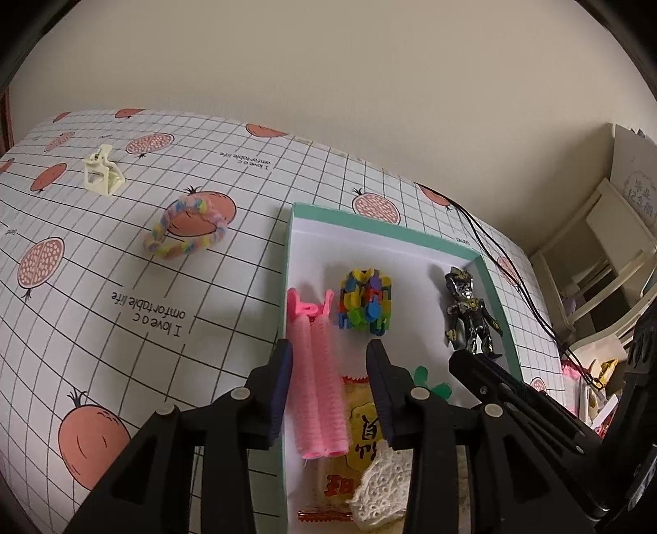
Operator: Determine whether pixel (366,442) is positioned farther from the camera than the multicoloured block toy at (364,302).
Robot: No
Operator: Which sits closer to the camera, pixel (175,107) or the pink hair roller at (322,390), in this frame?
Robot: pink hair roller at (322,390)
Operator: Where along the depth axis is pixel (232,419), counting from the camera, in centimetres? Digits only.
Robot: 6.4
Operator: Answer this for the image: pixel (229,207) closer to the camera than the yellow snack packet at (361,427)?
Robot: No
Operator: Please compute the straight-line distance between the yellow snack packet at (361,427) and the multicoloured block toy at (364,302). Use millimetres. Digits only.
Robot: 80
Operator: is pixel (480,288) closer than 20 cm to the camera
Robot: No
